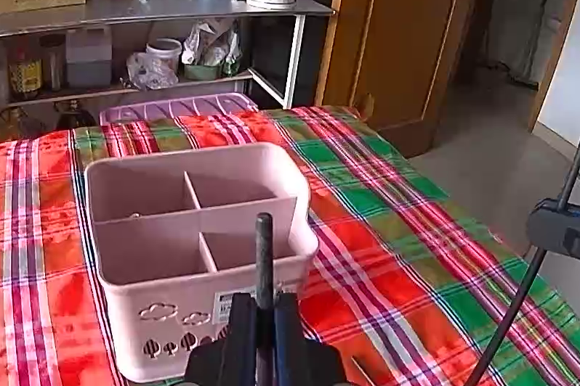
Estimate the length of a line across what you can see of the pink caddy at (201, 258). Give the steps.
True size ≈ 15.7 cm
Opposite edges: (96, 276), (317, 240)
Apparent size = √((317 − 96)² + (276 − 240)²) = 224 px
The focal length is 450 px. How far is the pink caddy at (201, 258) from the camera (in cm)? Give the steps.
Depth = focal length × true size / apparent size = 450 × 15.7 / 224 = 31.5 cm
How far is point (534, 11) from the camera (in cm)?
322.7
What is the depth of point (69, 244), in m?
0.418
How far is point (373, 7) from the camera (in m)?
1.418
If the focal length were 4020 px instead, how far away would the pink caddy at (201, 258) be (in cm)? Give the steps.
Depth = focal length × true size / apparent size = 4020 × 15.7 / 224 = 281.8 cm
